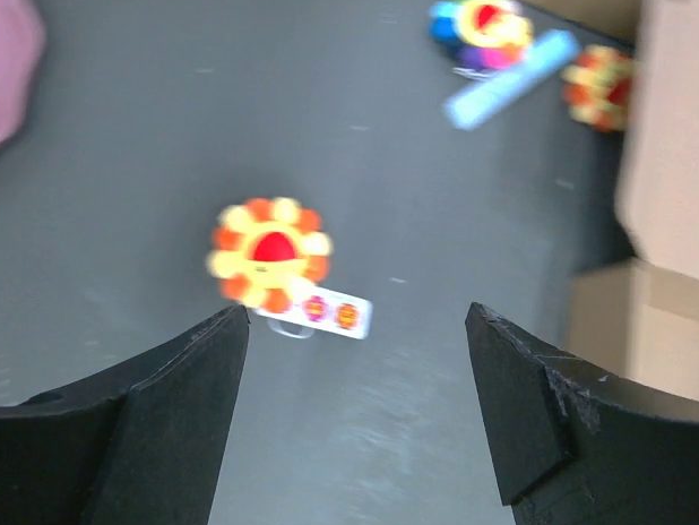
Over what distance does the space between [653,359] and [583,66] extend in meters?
0.239

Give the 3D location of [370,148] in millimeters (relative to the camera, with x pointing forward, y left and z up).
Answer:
(301, -14, 77)

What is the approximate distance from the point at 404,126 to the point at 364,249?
0.093 metres

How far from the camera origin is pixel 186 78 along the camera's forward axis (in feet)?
0.896

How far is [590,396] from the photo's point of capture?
74mm

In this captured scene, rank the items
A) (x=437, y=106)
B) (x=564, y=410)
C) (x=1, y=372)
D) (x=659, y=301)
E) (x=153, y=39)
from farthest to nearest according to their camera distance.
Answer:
1. (x=659, y=301)
2. (x=437, y=106)
3. (x=153, y=39)
4. (x=1, y=372)
5. (x=564, y=410)

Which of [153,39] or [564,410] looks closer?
[564,410]

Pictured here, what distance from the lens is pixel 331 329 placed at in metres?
0.281

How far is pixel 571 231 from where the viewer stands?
1.111 ft

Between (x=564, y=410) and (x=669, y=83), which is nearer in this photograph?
(x=564, y=410)

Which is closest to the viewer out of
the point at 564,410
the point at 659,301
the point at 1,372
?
the point at 564,410

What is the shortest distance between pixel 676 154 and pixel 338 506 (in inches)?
12.48

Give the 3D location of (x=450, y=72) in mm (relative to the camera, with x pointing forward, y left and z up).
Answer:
(322, -74, 139)

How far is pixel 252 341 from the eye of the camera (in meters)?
0.270

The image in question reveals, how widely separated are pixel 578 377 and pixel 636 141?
241 mm

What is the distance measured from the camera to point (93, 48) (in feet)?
0.854

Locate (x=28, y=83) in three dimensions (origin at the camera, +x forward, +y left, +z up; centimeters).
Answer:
(24.7, 18.1, 10.1)

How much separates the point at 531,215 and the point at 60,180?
31.2cm

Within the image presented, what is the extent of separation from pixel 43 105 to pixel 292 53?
0.151 metres

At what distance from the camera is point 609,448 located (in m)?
0.065

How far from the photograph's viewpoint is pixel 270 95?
0.938ft

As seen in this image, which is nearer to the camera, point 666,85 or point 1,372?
point 1,372

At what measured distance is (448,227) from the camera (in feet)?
1.021
